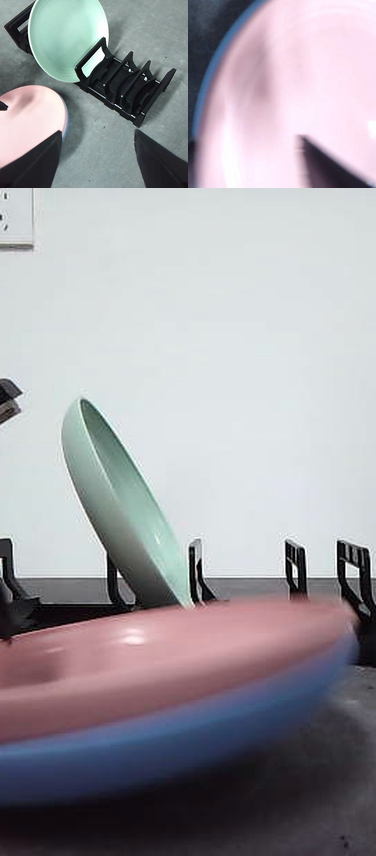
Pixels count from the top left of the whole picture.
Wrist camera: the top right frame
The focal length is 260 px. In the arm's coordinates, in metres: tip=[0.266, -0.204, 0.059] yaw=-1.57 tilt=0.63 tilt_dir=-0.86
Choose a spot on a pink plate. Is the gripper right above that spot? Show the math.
Pink plate: at (326, 75)
Going straight down, the gripper lands at: (229, 135)
Error right in the picture ≈ 0.076 m
Error up in the picture ≈ 0.035 m
Picture right, in the arm's axes = (cos(yaw), sin(yaw)) = (cos(-1.57), sin(-1.57)) = (0.001, -1.000)
Picture up, in the arm's axes = (-sin(yaw), cos(yaw)) = (1.000, 0.001)
Move = error right · picture right + error up · picture up = 0.076 · (0.001, -1.000) + 0.035 · (1.000, 0.001) = (0.035, -0.076) m
Goal = tip + move = (0.266, -0.204) + (0.035, -0.076) = (0.301, -0.280) m
Length of the move = √(0.035² + (-0.076)²) = 0.084 m
Lined up (within 0.02 m)? 0.084 ≥ 0.02, so no
